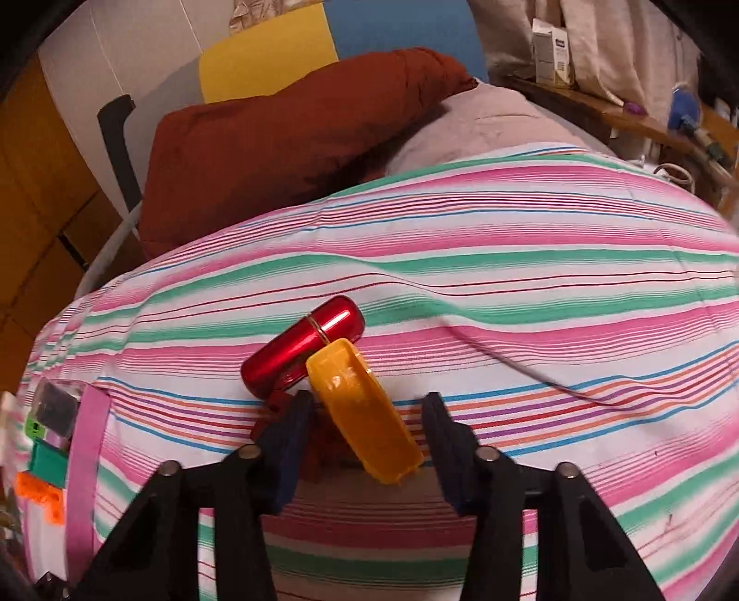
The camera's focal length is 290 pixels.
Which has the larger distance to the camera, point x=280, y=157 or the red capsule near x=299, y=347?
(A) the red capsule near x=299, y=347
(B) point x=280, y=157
B
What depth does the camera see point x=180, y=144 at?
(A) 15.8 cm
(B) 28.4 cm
B
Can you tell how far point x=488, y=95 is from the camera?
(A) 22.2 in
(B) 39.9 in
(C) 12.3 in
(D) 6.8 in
C
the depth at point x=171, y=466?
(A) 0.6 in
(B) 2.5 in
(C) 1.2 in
B
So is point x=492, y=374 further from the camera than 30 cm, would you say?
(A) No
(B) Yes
A
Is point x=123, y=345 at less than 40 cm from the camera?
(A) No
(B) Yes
B
